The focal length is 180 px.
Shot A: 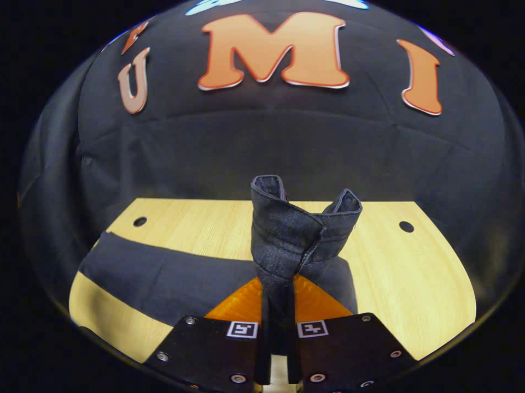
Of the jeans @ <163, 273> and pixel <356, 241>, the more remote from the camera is pixel <356, 241>.
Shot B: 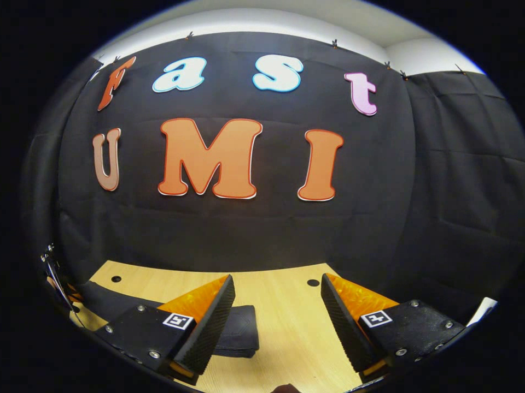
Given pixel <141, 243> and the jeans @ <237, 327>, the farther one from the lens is pixel <141, 243>.
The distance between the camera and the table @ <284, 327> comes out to 0.367 meters.
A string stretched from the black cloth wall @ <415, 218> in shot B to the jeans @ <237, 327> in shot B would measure 0.936 meters.
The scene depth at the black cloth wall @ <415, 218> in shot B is 0.627 meters.
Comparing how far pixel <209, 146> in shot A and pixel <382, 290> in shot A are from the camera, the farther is pixel <209, 146> in shot A.
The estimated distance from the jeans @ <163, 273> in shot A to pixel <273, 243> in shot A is 0.335 meters.
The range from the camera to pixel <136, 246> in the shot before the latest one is 0.379 meters.
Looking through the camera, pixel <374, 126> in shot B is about 0.588 meters away.
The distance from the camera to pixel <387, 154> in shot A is 0.373 meters.
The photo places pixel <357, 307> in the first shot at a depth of 0.209 meters.
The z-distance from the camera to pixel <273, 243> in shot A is 0.112 meters.
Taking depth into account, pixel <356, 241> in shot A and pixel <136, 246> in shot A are 0.580 meters apart.
